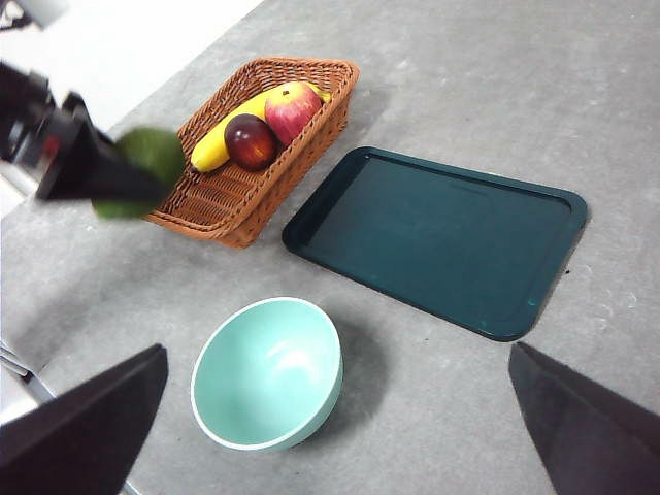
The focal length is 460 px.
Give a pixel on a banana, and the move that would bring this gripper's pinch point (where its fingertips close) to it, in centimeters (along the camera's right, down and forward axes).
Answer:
(212,150), offset (-15.5, -14.8, 44.8)

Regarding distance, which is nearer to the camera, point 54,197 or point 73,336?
point 54,197

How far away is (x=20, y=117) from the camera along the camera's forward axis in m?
0.31

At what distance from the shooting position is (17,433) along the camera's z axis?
0.08 metres

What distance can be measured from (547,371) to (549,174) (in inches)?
15.62

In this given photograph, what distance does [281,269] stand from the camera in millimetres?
480

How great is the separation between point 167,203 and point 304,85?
22.1 cm

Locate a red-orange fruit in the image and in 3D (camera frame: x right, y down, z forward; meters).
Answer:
[292, 108], at (-0.052, -0.157, 0.532)

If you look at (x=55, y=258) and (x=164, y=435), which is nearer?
(x=164, y=435)

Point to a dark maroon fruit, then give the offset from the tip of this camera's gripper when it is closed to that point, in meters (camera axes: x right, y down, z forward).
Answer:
(251, 141), offset (-0.102, -0.150, 0.414)

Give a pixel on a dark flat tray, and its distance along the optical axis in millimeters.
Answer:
(437, 238), 441 millimeters

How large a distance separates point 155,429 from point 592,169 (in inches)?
18.28

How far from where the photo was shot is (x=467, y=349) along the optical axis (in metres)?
0.37

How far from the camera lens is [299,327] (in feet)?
1.29

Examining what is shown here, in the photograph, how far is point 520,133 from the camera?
49.9cm

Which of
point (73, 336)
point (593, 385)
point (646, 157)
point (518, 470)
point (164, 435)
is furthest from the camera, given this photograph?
point (73, 336)

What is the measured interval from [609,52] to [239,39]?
61.1 cm

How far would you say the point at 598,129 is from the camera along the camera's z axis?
0.47m

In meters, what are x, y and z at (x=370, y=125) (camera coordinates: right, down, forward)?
(0.041, -0.152, 0.585)

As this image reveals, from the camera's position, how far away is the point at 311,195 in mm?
528

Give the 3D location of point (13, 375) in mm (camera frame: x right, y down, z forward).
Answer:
(-346, 139, 496)
